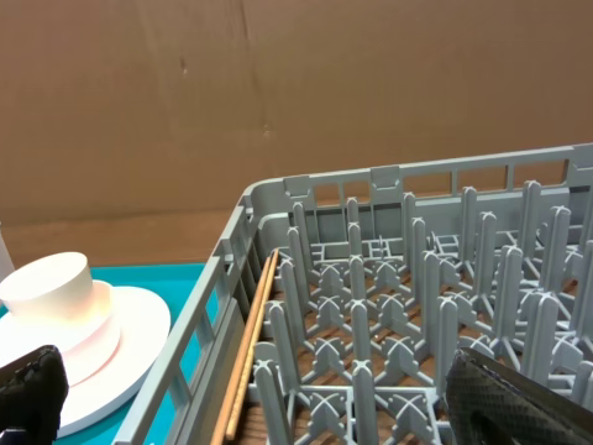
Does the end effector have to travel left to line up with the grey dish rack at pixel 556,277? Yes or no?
No

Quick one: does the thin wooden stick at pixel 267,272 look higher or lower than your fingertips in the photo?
Higher

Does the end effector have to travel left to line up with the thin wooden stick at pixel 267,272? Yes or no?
No

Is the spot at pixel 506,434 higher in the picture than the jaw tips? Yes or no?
No

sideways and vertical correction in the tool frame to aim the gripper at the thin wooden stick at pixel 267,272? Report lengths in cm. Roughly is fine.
1 right, 16 down

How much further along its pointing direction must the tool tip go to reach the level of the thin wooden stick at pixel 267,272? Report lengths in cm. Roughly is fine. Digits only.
30

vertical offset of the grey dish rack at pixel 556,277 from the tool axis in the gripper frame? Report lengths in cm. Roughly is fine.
11 down

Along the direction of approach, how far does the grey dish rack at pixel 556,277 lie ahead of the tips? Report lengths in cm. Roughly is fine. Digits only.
21

